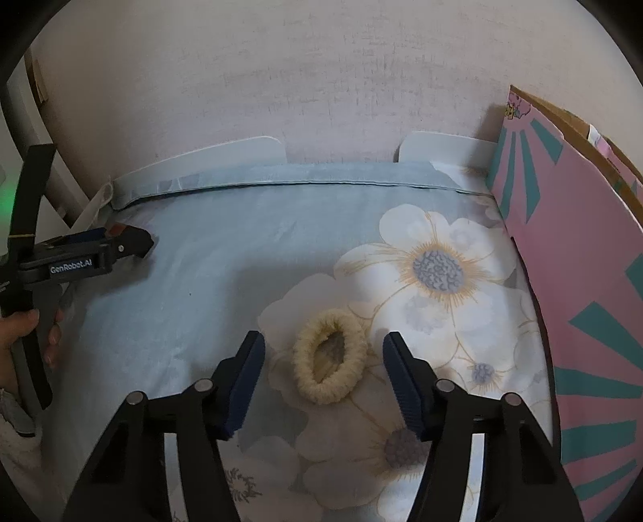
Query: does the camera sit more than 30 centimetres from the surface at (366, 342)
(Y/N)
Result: N
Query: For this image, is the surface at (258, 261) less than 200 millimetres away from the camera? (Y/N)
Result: Y
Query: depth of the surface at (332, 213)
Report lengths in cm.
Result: Maybe 17.3 centimetres.
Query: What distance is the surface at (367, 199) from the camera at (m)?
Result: I'd estimate 0.177 metres.
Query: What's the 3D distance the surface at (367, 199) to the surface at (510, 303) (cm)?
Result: I'd say 12.5 centimetres.
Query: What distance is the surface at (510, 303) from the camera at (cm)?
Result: It's 11.9 centimetres away.
